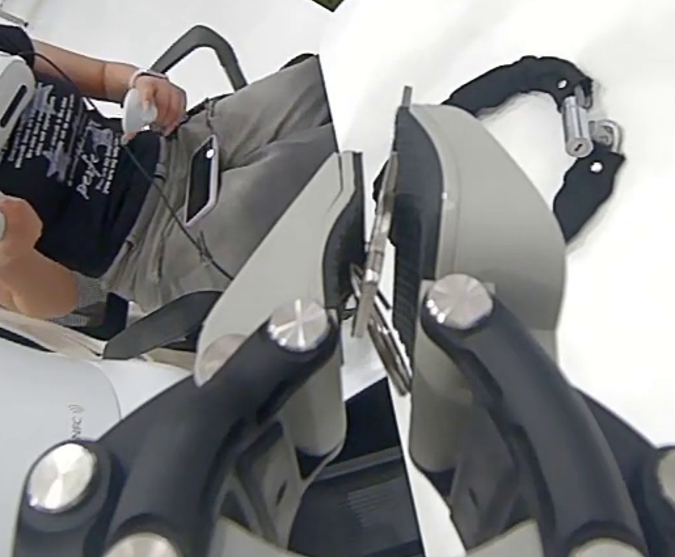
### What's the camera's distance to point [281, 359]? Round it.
9 cm

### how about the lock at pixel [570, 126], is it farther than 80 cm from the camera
no

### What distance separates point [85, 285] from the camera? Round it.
107 cm

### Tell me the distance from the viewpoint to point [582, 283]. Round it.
43 cm

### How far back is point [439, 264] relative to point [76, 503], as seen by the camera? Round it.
2 cm

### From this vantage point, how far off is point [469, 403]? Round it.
9 cm

